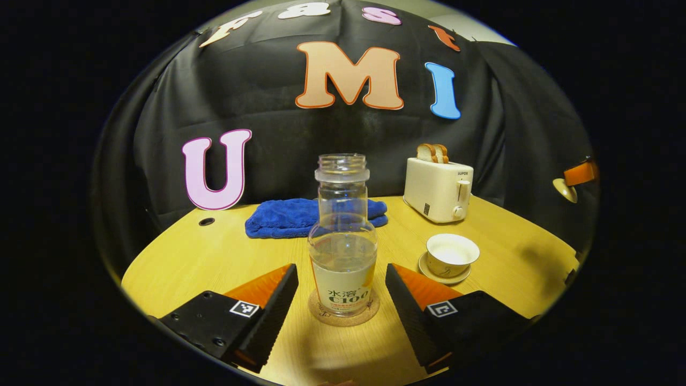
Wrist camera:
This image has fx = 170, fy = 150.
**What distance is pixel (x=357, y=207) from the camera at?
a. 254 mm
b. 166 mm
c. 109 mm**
c

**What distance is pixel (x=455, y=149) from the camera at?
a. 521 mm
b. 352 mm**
a

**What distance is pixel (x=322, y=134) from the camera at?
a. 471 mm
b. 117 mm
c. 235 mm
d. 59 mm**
a

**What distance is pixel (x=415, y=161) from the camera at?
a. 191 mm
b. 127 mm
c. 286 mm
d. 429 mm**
d

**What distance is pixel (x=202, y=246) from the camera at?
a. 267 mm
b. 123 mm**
a

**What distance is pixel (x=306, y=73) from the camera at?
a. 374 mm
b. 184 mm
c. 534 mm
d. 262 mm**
a

